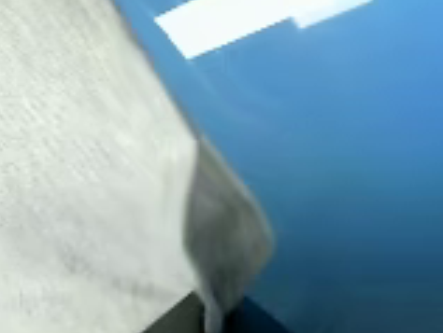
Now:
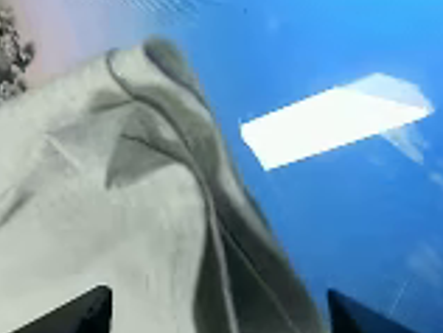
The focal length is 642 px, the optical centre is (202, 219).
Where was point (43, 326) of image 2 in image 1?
on the gripper
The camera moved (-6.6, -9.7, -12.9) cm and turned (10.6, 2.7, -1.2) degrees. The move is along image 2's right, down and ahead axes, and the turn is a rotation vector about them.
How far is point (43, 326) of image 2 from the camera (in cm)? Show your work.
In image 1: it moves with the camera, so can't triangulate
Depth by eye ≈ 13.6 cm
